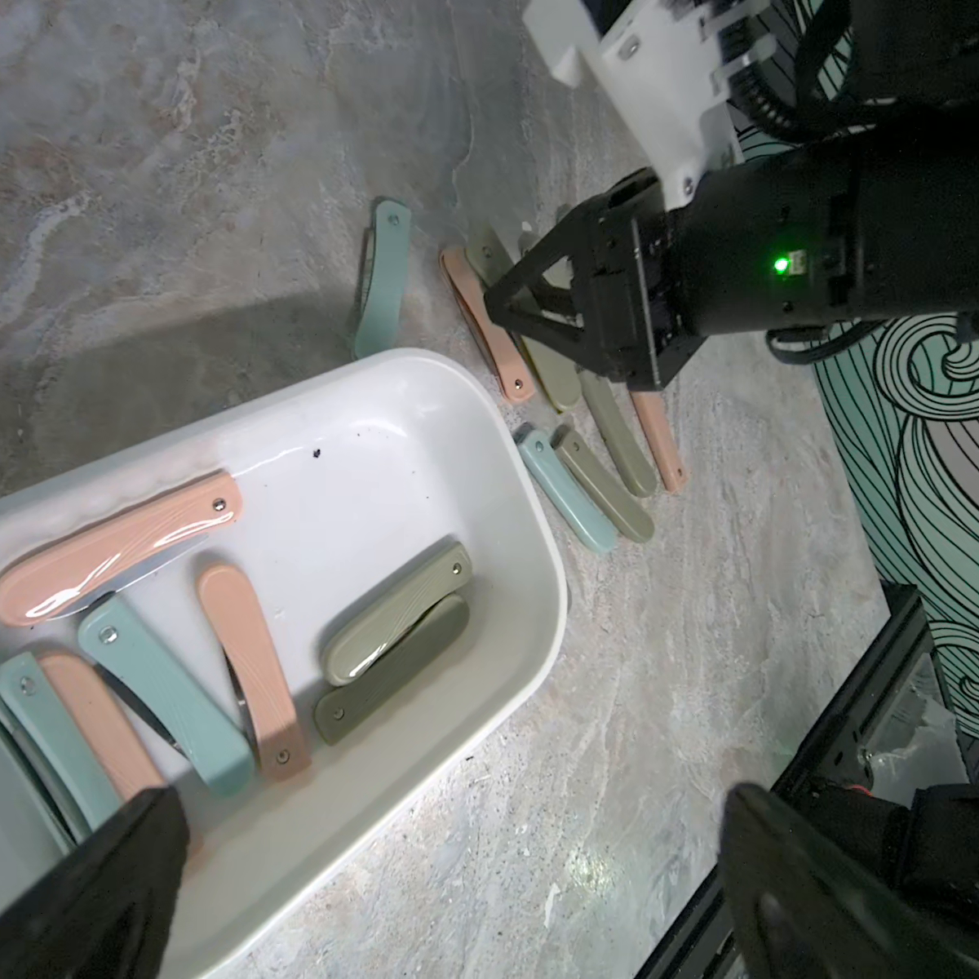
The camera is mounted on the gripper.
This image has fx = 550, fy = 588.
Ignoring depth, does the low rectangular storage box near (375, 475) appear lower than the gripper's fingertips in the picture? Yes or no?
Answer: No.
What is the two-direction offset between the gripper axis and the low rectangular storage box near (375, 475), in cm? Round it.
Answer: To line the gripper up with the low rectangular storage box near (375, 475) in its own frame, it should move 4 centimetres to the left and 4 centimetres down.
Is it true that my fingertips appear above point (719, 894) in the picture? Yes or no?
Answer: Yes.
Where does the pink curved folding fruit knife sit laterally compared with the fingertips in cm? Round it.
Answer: 14 centimetres to the left to line up with the pink curved folding fruit knife.
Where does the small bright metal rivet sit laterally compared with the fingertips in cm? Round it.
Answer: 10 centimetres to the left to line up with the small bright metal rivet.
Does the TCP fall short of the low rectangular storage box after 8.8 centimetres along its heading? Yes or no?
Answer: yes
